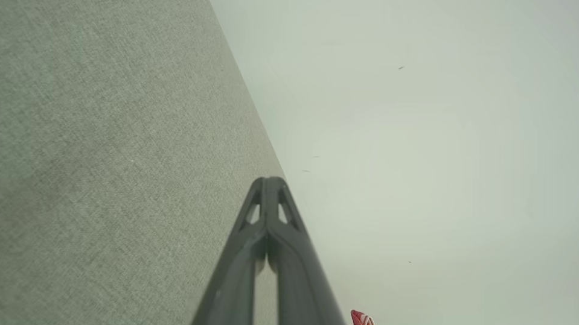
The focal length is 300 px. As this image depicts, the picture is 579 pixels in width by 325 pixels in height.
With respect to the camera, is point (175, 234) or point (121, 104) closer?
point (121, 104)

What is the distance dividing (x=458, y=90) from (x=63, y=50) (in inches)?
23.76

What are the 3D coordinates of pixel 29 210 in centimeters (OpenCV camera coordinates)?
(-10.5, 2.0, 10.6)

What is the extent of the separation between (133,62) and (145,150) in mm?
56

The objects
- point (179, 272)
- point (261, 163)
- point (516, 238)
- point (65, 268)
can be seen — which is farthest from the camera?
point (516, 238)

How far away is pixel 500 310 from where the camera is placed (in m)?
0.87

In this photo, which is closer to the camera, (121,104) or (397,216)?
(121,104)

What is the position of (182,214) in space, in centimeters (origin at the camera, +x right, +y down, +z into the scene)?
(-7.2, 3.5, 19.2)

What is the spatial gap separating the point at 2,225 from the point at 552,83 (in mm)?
719

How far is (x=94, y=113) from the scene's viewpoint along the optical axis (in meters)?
0.14

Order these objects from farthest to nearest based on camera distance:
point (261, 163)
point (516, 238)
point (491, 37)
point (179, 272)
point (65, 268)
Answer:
point (516, 238)
point (491, 37)
point (261, 163)
point (179, 272)
point (65, 268)

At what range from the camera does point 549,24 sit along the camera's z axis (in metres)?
0.47

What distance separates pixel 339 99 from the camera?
0.58 m

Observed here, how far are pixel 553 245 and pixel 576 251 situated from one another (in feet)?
0.14

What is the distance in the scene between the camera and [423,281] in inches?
34.83

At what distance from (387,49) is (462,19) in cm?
12.0

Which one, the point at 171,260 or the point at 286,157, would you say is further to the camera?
the point at 286,157

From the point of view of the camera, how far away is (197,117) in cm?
23.0

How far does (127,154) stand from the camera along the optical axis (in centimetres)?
15.6

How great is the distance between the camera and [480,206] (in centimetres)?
70.6

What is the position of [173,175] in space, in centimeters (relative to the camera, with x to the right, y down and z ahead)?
(-7.8, 0.9, 19.0)

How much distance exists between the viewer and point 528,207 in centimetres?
69.2

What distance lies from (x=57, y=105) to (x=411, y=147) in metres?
0.62
